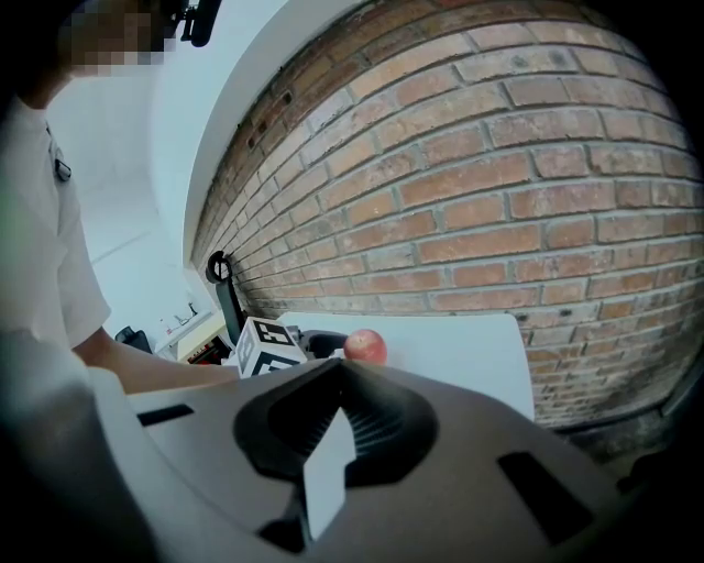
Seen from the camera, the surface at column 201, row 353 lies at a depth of 0.988 m.
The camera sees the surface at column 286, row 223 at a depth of 0.468 m.
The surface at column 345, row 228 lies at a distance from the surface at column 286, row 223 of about 0.208 m.
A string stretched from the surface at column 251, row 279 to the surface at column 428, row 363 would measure 0.853 m.
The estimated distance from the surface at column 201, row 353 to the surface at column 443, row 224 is 1.647 m.
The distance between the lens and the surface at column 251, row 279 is 0.795 m.
